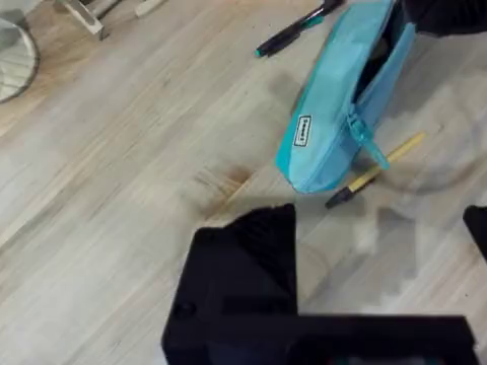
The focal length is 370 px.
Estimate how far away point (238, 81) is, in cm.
43.1
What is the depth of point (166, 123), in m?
0.421
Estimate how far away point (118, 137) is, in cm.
41.7
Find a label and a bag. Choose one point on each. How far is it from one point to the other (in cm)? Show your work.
Label: at (301, 140), depth ≈ 36.7 cm
Bag: at (348, 90), depth ≈ 33.5 cm
Difference across the image ≈ 5.9 cm
Depth difference = 36.7 - 33.5 = 3.2 cm
Total distance = √(difference across the image² + depth difference²) = √(5.9² + 3.2²) = 6.7 cm
